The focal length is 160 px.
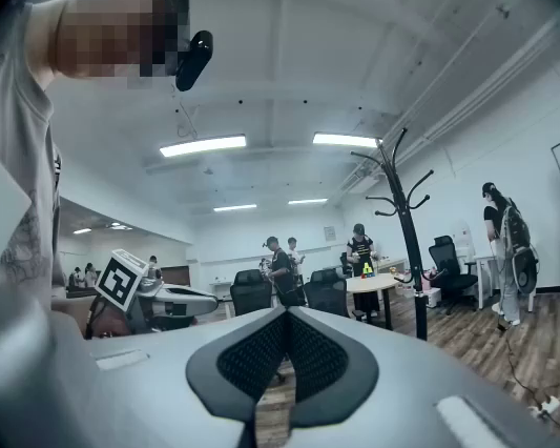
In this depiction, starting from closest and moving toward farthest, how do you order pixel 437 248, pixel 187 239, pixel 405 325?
pixel 405 325 → pixel 437 248 → pixel 187 239

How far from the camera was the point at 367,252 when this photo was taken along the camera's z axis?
242.2 centimetres

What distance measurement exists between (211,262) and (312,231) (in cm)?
369.4

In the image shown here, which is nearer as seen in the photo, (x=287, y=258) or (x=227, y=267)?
(x=287, y=258)

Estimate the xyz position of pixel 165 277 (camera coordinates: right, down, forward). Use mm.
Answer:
(-4075, 1832, 4826)

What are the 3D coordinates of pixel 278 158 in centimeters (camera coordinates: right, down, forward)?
(-3.4, -145.2, 338.1)

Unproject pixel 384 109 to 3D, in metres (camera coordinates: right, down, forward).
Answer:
(1.921, -2.189, 2.284)

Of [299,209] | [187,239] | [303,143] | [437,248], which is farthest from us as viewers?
[299,209]

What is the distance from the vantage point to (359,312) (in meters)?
1.177

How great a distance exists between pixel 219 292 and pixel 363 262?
4.588m

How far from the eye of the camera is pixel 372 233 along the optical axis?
424.2 centimetres

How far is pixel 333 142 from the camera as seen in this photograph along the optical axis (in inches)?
84.06

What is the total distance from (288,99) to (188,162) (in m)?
2.297

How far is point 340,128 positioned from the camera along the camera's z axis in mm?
2808

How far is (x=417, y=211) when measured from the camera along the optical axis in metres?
2.641

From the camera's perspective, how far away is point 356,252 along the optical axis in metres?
2.472

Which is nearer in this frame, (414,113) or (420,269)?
(420,269)

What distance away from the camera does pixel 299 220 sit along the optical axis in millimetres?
5713

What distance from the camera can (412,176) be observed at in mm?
2677

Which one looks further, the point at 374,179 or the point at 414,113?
the point at 374,179

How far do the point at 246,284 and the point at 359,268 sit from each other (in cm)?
186.6

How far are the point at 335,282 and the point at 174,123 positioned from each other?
340.6cm

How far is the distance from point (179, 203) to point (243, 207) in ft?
6.524
